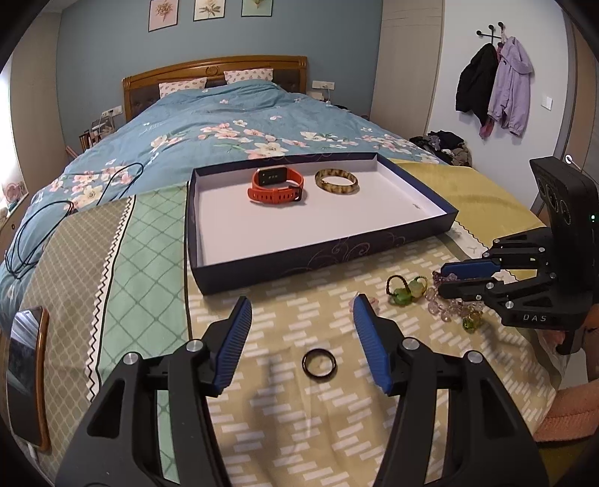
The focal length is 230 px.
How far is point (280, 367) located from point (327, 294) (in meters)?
0.070

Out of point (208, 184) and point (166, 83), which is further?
point (166, 83)

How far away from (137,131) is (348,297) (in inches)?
48.90

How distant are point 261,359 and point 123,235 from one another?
213 mm

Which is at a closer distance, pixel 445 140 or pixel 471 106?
pixel 471 106

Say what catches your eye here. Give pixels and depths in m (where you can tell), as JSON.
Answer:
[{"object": "phone", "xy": [26, 374]}, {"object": "mottled bangle", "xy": [336, 181]}, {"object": "pink cushion", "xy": [572, 411]}, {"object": "black ring", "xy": [319, 363]}, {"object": "orange watch", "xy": [275, 183]}, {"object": "dark blue box lid", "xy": [322, 257], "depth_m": 0.189}]

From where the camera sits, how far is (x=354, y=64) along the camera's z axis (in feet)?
6.382

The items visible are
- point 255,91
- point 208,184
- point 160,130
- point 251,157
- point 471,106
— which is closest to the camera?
point 208,184

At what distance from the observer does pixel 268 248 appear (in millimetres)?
213

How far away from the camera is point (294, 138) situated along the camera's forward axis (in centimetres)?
79.5

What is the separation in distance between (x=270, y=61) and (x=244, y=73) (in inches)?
12.47

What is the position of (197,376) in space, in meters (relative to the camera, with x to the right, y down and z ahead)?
(-0.035, 0.046, 0.063)

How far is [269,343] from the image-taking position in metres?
0.144

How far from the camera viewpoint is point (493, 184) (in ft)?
1.396

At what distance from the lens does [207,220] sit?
240 millimetres

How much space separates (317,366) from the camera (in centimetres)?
13.3

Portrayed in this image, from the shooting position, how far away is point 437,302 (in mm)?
176

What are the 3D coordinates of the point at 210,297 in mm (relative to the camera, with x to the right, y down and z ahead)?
(-71, 44, 167)
